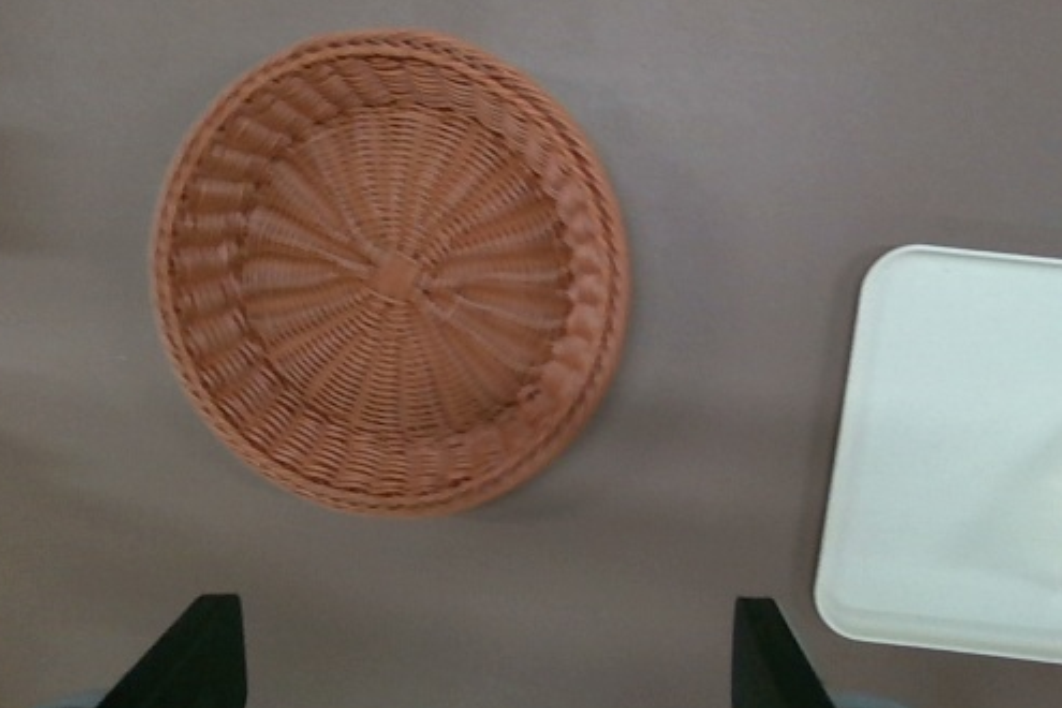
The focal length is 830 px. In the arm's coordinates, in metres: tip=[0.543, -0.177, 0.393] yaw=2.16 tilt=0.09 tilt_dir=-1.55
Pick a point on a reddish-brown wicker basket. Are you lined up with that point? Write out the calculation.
Reddish-brown wicker basket: at (389, 267)
Going straight down, the gripper lands at: (580, 358)
Offset right in the picture: about -0.124 m
Offset up in the picture: about 0.057 m
Picture right, in the arm's axes = (cos(yaw), sin(yaw)) = (cos(2.16), sin(2.16)) = (-0.556, 0.831)
Picture up, in the arm's axes = (-sin(yaw), cos(yaw)) = (-0.831, -0.556)
Move = offset right * picture right + offset up * picture up = -0.124 * (-0.556, 0.831) + 0.057 * (-0.831, -0.556) = (0.022, -0.135) m
Goal = tip + move = (0.543, -0.177) + (0.022, -0.135) = (0.565, -0.312) m
Length of the move = sqrt(0.022^2 + (-0.135)^2) = 0.137 m
Lined up (within 0.02 m)? 0.137 >= 0.02, so no
